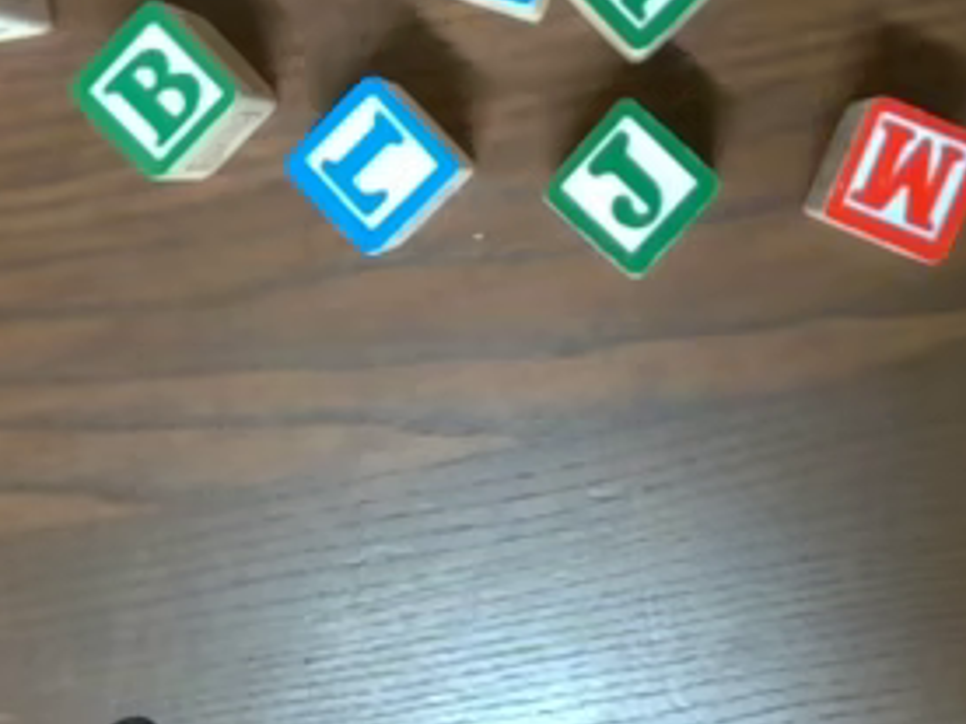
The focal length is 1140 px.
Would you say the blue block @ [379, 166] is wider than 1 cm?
yes
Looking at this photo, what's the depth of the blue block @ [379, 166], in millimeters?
261 mm
